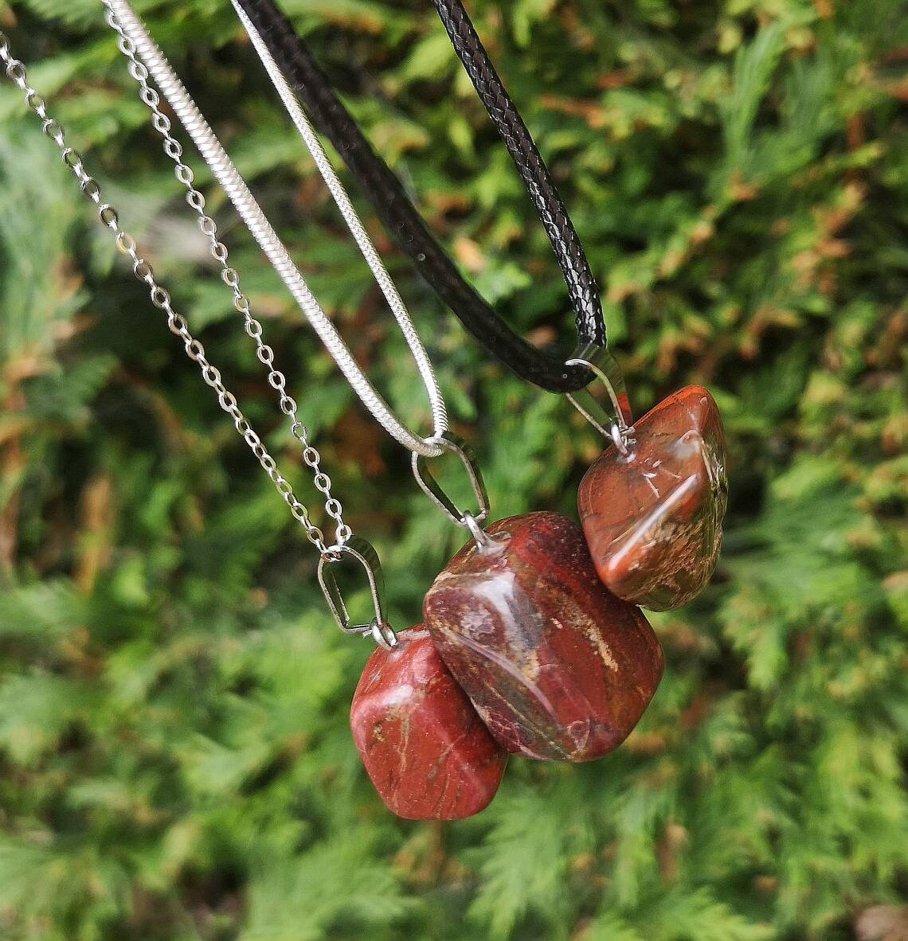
is the point at (868, 65) closer than 60 millimetres to the camera
Write 1 for yes and 0 for no.
Answer:
0
Find the distance between the metal loop near (372, 578) and the camera.
Answer:
~103 millimetres
What's the as-the-crow-flies distance from the polished red stone near (543, 641) to the metal loop near (372, 578)?
Answer:
~18 millimetres
Distance from the silver clasp loop near (441, 495) to the point at (401, 732)?
Answer:
~21 millimetres
Based on this photo, what's the distance between the point at (616, 540) and the point at (576, 733)?
Answer:
~17 millimetres
Give the depth of the silver clasp loop near (441, 495) relative to the camera.
Answer:
~103 millimetres
What's the camera's distance to the polished red stone near (543, 641)?
Answer:
~95 millimetres
